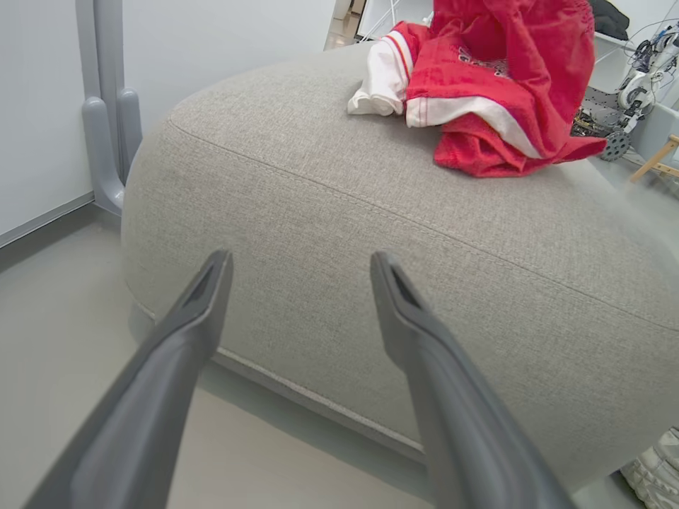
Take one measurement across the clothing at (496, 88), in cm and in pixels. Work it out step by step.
True size: about 18.8 cm
Edge pixels: (358, 88), (585, 88)
Apparent size = 585 - 358 = 227 px
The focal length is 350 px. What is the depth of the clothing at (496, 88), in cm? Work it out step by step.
Depth = focal length * true size / apparent size = 350 * 18.8 / 227 = 29.0 cm
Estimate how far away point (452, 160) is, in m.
0.284
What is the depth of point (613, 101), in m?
2.049
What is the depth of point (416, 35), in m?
0.328
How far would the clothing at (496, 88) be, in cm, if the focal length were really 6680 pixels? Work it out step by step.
Depth = focal length * true size / apparent size = 6680 * 18.8 / 227 = 553.2 cm
